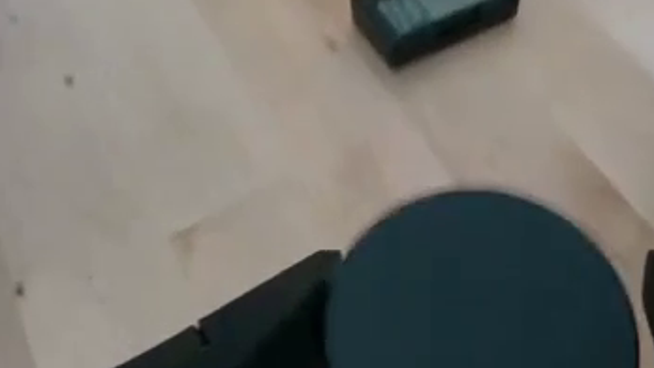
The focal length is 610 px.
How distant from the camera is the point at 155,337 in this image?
19.9cm

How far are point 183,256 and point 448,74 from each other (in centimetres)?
12.0

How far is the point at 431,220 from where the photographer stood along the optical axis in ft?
0.321

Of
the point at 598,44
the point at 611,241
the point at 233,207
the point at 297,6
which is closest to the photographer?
the point at 611,241

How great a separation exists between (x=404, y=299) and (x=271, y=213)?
0.128m

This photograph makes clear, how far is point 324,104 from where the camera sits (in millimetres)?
239

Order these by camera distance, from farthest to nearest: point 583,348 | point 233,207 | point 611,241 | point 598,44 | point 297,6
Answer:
point 297,6, point 598,44, point 233,207, point 611,241, point 583,348

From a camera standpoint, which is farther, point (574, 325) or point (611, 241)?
point (611, 241)

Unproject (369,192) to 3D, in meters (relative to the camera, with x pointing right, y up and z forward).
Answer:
(0.016, -0.003, 0.217)

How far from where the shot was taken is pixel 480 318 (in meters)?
0.090

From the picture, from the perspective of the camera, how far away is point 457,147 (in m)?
0.223

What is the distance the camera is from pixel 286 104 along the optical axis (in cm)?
24.1

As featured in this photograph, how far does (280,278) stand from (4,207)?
16.8 cm

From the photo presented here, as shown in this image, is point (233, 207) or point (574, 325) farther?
point (233, 207)

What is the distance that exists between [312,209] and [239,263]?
30mm

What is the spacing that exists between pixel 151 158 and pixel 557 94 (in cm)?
15.5

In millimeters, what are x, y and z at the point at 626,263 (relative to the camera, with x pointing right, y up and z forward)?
(101, -27, 193)

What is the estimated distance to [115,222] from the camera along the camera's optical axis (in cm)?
22.1

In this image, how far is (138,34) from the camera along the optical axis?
0.267 meters

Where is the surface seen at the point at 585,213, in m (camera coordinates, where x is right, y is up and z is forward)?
(0.091, -0.010, 0.204)

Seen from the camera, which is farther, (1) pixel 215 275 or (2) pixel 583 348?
(1) pixel 215 275

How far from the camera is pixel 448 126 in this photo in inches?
9.00

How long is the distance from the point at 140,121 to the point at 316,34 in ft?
0.253
